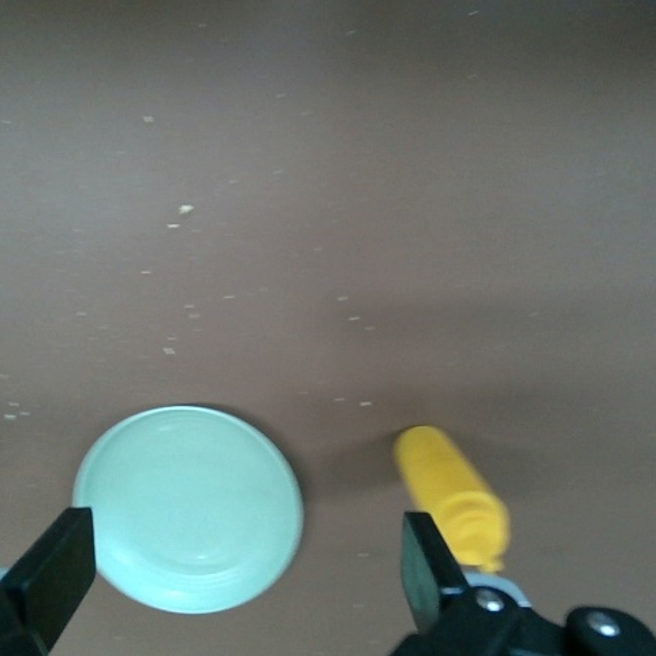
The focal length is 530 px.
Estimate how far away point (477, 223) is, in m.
0.44
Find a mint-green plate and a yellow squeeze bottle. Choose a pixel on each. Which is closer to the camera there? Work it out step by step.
Mint-green plate: pixel (193, 495), depth ≈ 48.6 cm
Yellow squeeze bottle: pixel (444, 484), depth ≈ 36.2 cm
Comparison: 36.2 < 48.6
Closer to the camera: yellow squeeze bottle
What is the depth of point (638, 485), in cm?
47.5
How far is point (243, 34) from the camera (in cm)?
42.2
